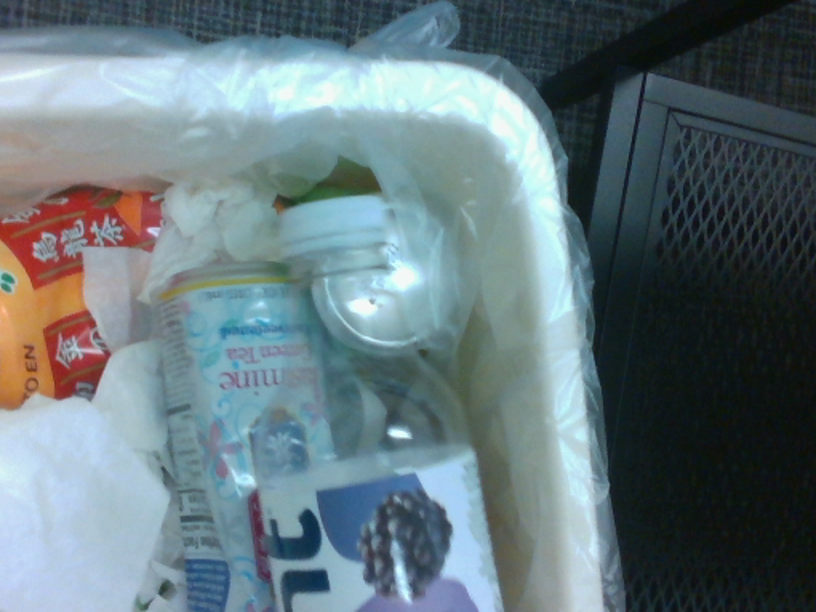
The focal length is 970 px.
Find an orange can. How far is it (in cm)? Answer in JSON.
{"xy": [7, 300], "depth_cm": 32.2}
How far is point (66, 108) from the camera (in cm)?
25.2
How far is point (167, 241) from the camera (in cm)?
35.1
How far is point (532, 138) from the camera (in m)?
0.27
